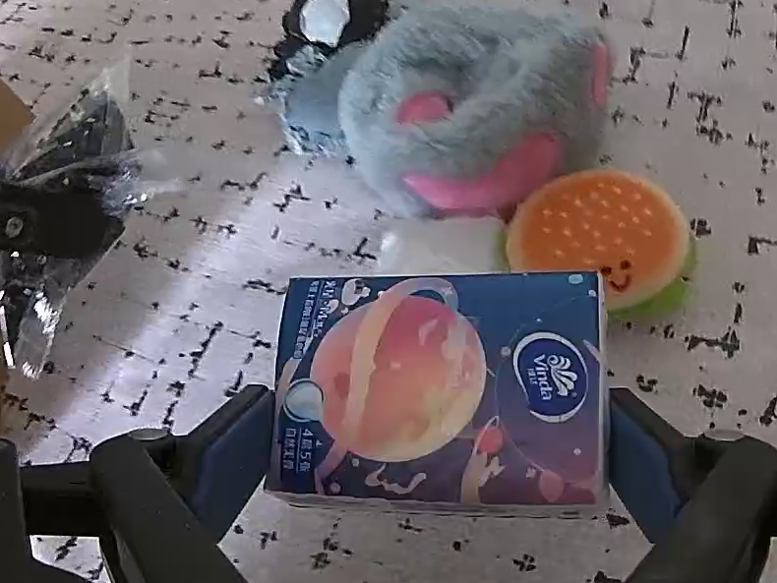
If detections are sorted by top-left-origin y in ascending order, which comes first, the Vinda tissue pack or the grey-blue plush toy? Answer: the grey-blue plush toy
Moving the Vinda tissue pack and the grey-blue plush toy only sideways so that one eclipses the other as seen from the camera, which gets eclipsed, the grey-blue plush toy or the Vinda tissue pack? Answer: the grey-blue plush toy
To correct an aim that landed on the burger plush when the Vinda tissue pack was the target, which way in the image should it move, left or right? Answer: left
If someone behind the camera can't find the grey-blue plush toy, should I say check to the right or left of the burger plush? Answer: left
